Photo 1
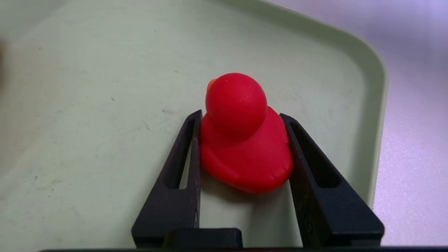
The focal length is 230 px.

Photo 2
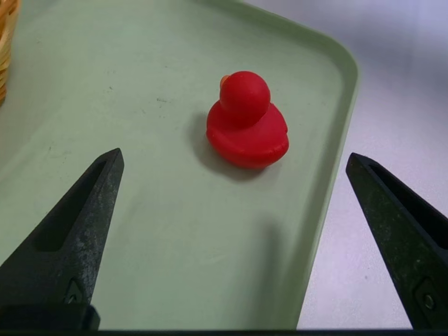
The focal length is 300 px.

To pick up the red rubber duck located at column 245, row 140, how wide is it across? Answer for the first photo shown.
0.045 m
